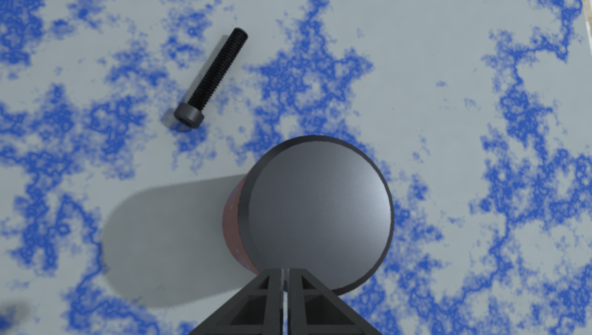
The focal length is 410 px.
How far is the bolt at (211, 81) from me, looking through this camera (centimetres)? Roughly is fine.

About 28 cm.

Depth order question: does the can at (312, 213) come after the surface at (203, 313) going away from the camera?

nope

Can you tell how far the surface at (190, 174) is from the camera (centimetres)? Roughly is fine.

It's roughly 28 cm from the lens.

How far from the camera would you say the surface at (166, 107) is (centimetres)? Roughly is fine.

It's roughly 28 cm from the lens.

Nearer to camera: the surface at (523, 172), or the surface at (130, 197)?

The surface at (130, 197).

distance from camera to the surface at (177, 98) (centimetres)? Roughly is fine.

Its depth is about 28 cm.

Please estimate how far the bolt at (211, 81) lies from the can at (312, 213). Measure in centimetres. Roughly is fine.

They're about 14 cm apart.

